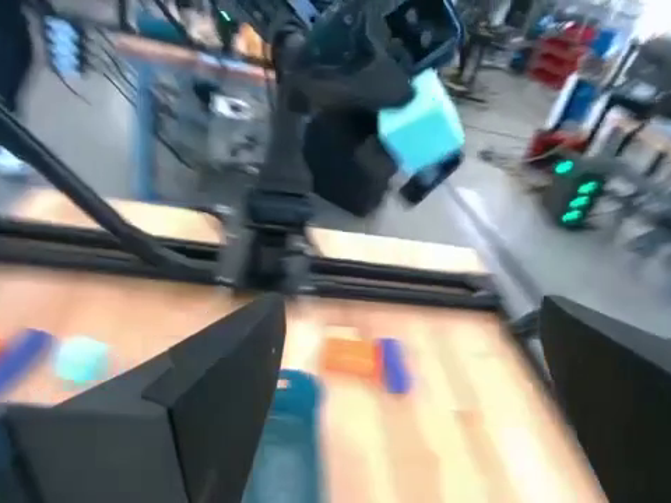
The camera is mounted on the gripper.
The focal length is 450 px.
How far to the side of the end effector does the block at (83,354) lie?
The left/right gap between the gripper fingers and the block at (83,354) measures 276 mm to the left.

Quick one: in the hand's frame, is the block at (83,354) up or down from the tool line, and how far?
In the eye-in-hand camera, the up/down gap between the gripper's aim and the block at (83,354) is 188 mm down.

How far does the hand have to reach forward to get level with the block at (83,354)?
In the gripper's forward direction, the gap from the tips to the block at (83,354) measures 263 mm.

